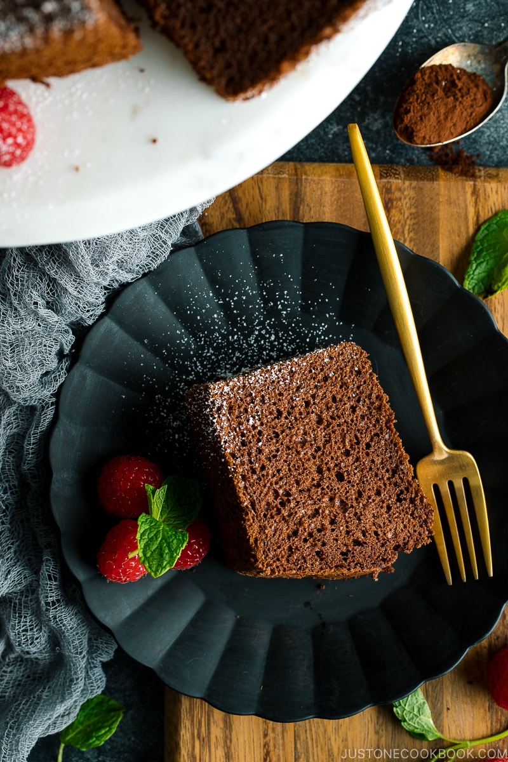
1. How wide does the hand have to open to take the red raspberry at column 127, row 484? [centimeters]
2.4 cm
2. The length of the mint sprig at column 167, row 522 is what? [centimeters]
3.8 cm
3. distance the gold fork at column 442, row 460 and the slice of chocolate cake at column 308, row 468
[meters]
0.056 m
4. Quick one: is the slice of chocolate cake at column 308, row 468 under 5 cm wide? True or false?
False
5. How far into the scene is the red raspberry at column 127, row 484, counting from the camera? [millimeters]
400 mm
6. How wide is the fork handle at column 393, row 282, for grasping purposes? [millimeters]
7 mm
